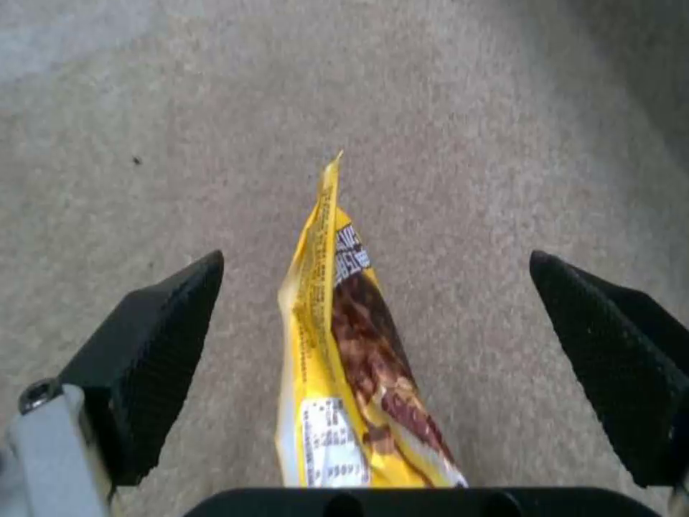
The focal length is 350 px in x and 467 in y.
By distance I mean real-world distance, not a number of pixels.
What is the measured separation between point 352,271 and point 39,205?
0.214m

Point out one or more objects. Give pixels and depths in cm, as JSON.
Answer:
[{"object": "wrapper", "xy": [345, 345], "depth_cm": 17.2}]

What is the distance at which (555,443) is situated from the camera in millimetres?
178

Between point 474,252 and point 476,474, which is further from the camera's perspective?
point 474,252

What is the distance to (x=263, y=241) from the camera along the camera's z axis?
0.716ft

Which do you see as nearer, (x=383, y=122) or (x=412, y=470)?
(x=412, y=470)

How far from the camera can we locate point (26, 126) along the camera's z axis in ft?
0.829

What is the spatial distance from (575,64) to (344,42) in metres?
0.178

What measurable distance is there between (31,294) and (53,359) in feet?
0.127

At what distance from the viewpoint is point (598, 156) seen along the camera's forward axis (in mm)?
238

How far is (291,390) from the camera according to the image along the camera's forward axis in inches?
6.91

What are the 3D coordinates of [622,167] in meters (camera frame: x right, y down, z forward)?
(0.187, -0.044, 0.234)

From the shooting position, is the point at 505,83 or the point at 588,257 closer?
the point at 588,257

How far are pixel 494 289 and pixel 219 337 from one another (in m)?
0.160

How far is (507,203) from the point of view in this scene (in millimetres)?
227

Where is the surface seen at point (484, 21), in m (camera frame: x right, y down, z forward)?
(0.112, -0.142, 0.283)

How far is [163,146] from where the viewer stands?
24.4cm

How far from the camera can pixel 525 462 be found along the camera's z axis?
0.175m
